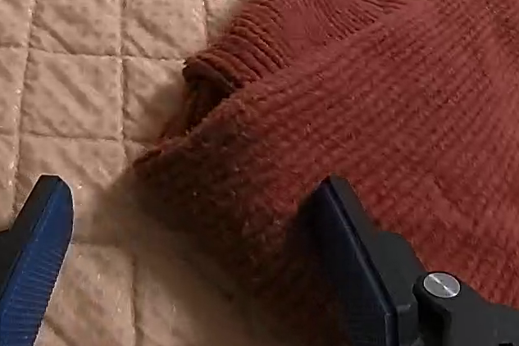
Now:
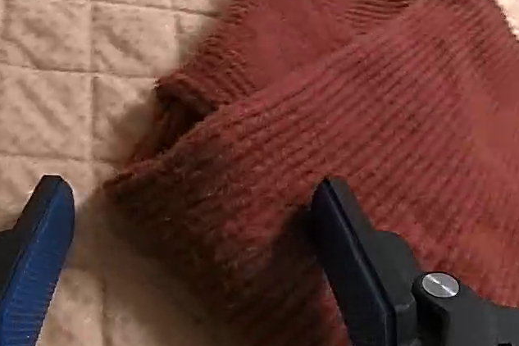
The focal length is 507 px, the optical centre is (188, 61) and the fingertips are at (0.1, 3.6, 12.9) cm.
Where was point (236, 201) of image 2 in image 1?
[263, 176]
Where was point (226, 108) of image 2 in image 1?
[251, 85]
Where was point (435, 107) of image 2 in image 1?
[461, 84]
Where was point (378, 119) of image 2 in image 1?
[403, 95]
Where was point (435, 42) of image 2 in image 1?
[460, 20]
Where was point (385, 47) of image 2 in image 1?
[410, 25]
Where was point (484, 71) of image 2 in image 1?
[510, 49]
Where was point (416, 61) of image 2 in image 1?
[440, 39]
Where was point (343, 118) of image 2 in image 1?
[368, 94]
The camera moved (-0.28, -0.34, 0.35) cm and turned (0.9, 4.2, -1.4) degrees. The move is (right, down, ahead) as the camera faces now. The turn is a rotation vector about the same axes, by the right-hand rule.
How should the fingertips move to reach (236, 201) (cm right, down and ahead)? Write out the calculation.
In image 1: (263, 176)
Lens distortion: too large to triangulate
Estimated depth ≈ 11.5 cm
Right of the camera = (x - centre x) · depth / focal length = (236 - 188) · 11.5 / 507 = 1.1 cm
Down from the camera = (y - centre y) · depth / focal length = (201 - 61) · 11.5 / 507 = 3.2 cm
From the fingertips = (right, down, depth) - fingertips = (1.1, 3.2, 11.5) - (0.1, 3.6, 12.9) = (1.0, -0.4, -1.4) cm
Between the fingers? yes
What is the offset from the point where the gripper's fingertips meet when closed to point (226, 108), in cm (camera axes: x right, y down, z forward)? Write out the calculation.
In image 1: (251, 85)
Lens distortion: small
Without the rotation = (251, 85) rotated by (-0.9, -4.2, 1.4) degrees = (213, 94)
Shift in y = 94 - 108 = -14 px
Pixels from centre = 94 - 61 = 33 px
Depth = (focal length · move down - pixels from centre · move ahead) / shift = (507 · (-0.34) - 33 · 0.35) / (-14) = (-172.38 - 11.55) / (-14) = -183.93 / (-14) = 13.1 cm
Right of the camera = (x - centre x) · depth / focal length = (226 - 188) · 13.1 / 507 = 1.0 cm
Down from the camera = (y - centre y) · depth / focal length = (108 - 61) · 13.1 / 507 = 1.2 cm
From the fingertips = (right, down, depth) - fingertips = (1.0, 1.2, 13.1) - (0.1, 3.6, 12.9) = (0.9, -2.4, 0.2) cm
Between the fingers? no
